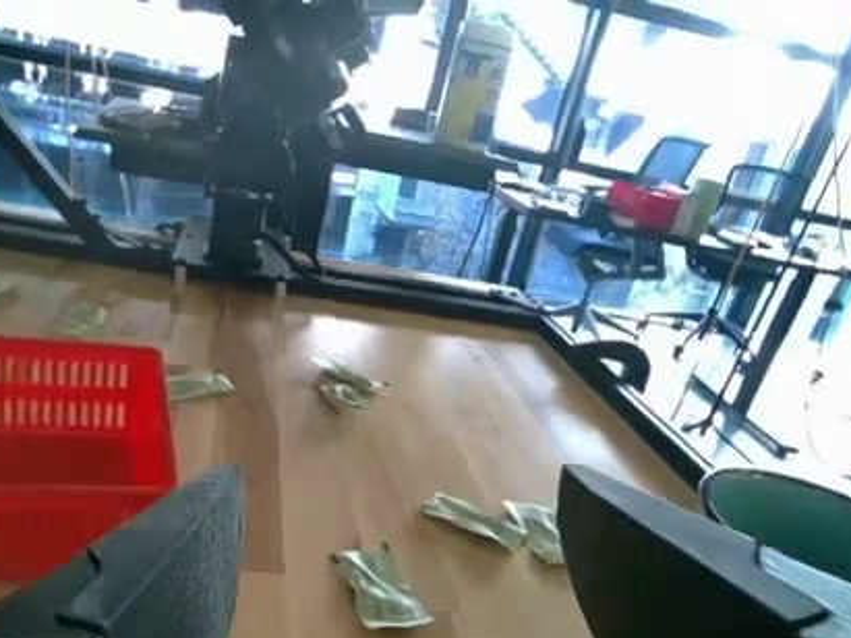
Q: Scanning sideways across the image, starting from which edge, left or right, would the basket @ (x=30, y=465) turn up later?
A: right
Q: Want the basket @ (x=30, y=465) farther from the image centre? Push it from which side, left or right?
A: right
